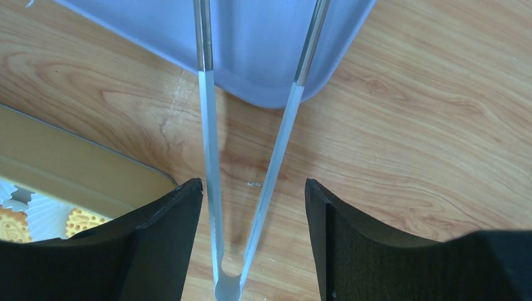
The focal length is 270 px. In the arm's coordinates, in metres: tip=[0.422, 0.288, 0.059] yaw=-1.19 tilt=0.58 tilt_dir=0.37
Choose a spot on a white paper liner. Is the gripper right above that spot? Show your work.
White paper liner: at (49, 211)
Spot straight below the gripper: (254, 164)
Offset right in the picture ≈ -0.133 m
Offset up in the picture ≈ -0.025 m
Picture right, in the arm's axes = (cos(yaw), sin(yaw)) = (cos(-1.19), sin(-1.19)) = (0.372, -0.928)
Picture up, in the arm's axes = (-sin(yaw), cos(yaw)) = (0.928, 0.372)
Move = offset right · picture right + offset up · picture up = -0.133 · (0.372, -0.928) + (-0.025) · (0.928, 0.372) = (-0.073, 0.114) m
New position = tip + move = (0.422, 0.288) + (-0.073, 0.114) = (0.349, 0.402) m
Length of the move = √((-0.073)² + 0.114²) = 0.135 m
Lined up (within 0.02 m)? 0.135 ≥ 0.02, so no
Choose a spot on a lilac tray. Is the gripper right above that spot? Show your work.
Lilac tray: at (259, 26)
Spot straight below the gripper: (254, 164)
Offset right in the picture ≈ 0.004 m
Offset up in the picture ≈ 0.085 m
Picture right, in the arm's axes = (cos(yaw), sin(yaw)) = (cos(-1.19), sin(-1.19)) = (0.372, -0.928)
Picture up, in the arm's axes = (-sin(yaw), cos(yaw)) = (0.928, 0.372)
Move = offset right · picture right + offset up · picture up = 0.004 · (0.372, -0.928) + 0.085 · (0.928, 0.372) = (0.080, 0.028) m
New position = tip + move = (0.422, 0.288) + (0.080, 0.028) = (0.502, 0.316) m
Length of the move = √(0.080² + 0.028²) = 0.085 m
Lined up (within 0.02 m)? 0.085 ≥ 0.02, so no
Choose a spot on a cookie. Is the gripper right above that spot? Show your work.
Cookie: at (14, 224)
Spot straight below the gripper: (254, 164)
Offset right in the picture ≈ -0.157 m
Offset up in the picture ≈ -0.035 m
Picture right, in the arm's axes = (cos(yaw), sin(yaw)) = (cos(-1.19), sin(-1.19)) = (0.372, -0.928)
Picture up, in the arm's axes = (-sin(yaw), cos(yaw)) = (0.928, 0.372)
Move = offset right · picture right + offset up · picture up = -0.157 · (0.372, -0.928) + (-0.035) · (0.928, 0.372) = (-0.091, 0.133) m
New position = tip + move = (0.422, 0.288) + (-0.091, 0.133) = (0.331, 0.421) m
Length of the move = √((-0.091)² + 0.133²) = 0.161 m
Lined up (within 0.02 m)? 0.161 ≥ 0.02, so no
